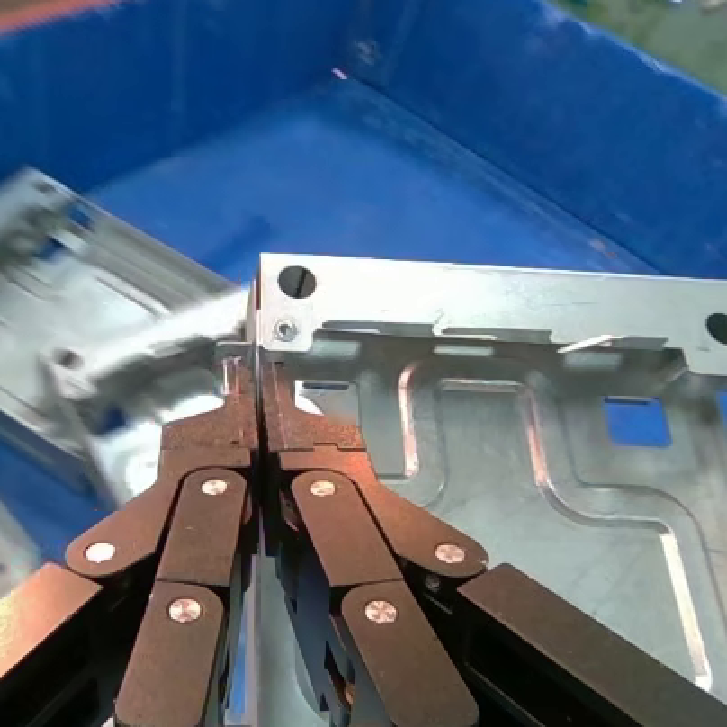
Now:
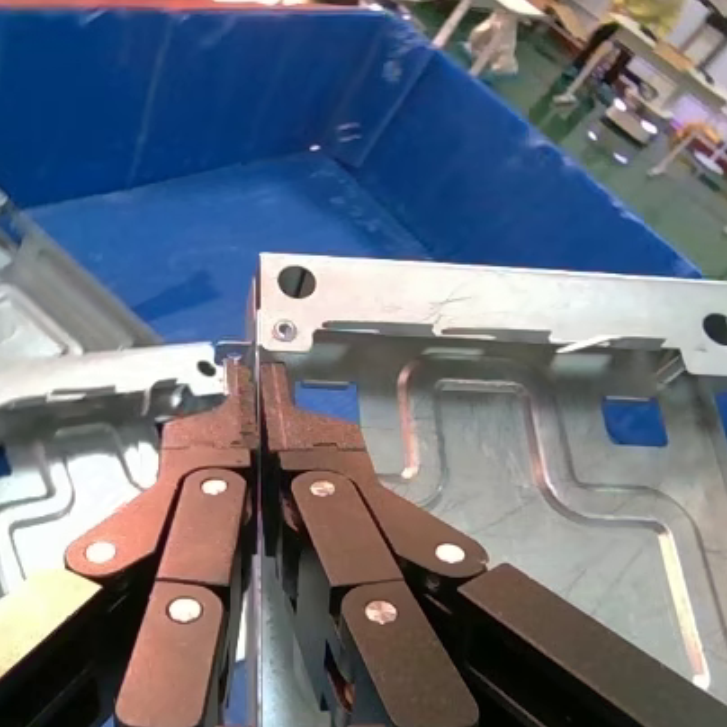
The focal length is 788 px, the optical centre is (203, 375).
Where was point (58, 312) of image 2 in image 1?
[137, 280]
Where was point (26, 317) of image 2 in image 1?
[111, 290]
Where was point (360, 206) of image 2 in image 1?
[394, 119]
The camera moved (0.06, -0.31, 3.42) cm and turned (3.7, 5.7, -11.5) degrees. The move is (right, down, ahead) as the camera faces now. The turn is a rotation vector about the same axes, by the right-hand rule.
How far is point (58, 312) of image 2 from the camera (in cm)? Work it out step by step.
Match in image 1: (137, 280)
Lens distortion: small
With the camera's turn undone = (137, 280) rotated by (-3.7, -5.7, 11.5) degrees = (74, 311)
Disparity in x = 74 - 58 = 16 px
Pixels from centre = 74 - 203 = -129 px
Depth = (focal length · move right - pixels from centre · move ahead) / disparity = (788 · 0.06 - (-129) · 3.42) / 16 = (47.28 - (-441.18)) / 16 = 488.46 / 16 = 30.5 cm
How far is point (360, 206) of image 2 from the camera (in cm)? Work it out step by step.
Match in image 1: (394, 119)
Lens distortion: small
With the camera's turn undone = (394, 119) rotated by (-3.7, -5.7, 11.5) degrees = (351, 212)
Disparity in x = 351 - 360 = -9 px, too small to triangulate
Depth by eye ≈ 44.9 cm
